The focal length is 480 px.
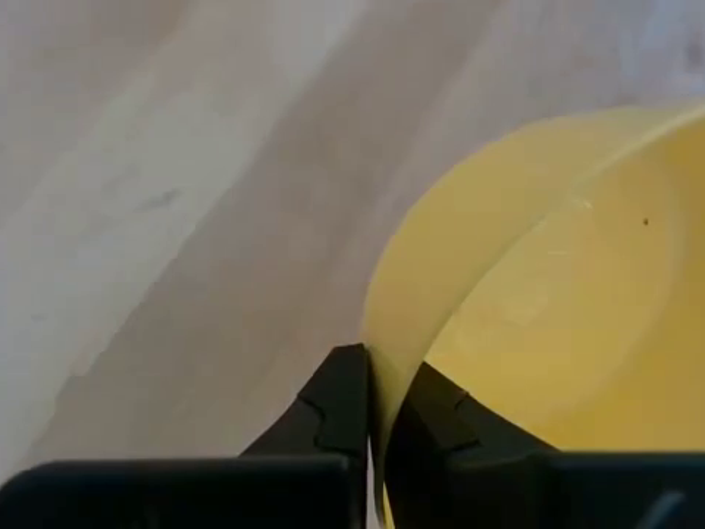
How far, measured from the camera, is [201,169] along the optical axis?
16.1cm

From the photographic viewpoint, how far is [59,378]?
0.135 m

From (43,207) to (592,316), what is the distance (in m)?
0.163

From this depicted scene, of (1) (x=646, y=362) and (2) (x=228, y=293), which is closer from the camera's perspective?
(1) (x=646, y=362)

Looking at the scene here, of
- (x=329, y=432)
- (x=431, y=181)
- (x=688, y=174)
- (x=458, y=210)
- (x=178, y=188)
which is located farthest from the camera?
(x=431, y=181)

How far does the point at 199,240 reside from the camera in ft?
0.517

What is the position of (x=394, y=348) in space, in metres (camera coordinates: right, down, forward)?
(0.007, 0.015, 0.086)

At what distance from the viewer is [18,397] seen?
0.130m

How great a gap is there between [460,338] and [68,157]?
12.9cm

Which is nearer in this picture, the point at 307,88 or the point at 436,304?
the point at 436,304

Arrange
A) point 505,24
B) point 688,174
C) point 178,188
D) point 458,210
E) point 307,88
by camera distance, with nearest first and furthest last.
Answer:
point 458,210
point 688,174
point 178,188
point 307,88
point 505,24

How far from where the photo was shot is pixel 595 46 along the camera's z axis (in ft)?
0.849

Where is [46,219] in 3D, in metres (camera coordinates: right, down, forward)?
(-0.094, -0.014, 0.138)

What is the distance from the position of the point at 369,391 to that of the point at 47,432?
0.108 m

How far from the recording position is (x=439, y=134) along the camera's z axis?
207 mm

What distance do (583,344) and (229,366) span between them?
108 millimetres

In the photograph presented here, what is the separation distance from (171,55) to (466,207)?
125 mm

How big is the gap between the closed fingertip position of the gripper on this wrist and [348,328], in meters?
0.068

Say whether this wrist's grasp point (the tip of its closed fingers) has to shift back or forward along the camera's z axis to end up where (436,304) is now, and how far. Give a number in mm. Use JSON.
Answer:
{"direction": "back", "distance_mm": 32}

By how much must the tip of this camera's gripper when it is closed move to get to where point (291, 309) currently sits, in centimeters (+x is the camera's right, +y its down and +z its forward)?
(-2.4, -0.4, 5.9)

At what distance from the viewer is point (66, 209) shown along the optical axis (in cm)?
14.1

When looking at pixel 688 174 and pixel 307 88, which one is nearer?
pixel 688 174

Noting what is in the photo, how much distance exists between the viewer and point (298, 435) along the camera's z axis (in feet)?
0.205

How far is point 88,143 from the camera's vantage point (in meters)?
0.146

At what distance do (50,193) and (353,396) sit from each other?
0.121m

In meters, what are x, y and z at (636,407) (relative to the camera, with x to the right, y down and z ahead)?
(0.079, 0.040, 0.137)

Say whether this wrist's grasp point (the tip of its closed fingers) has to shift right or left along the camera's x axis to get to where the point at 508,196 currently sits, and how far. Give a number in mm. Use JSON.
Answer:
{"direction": "right", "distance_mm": 25}
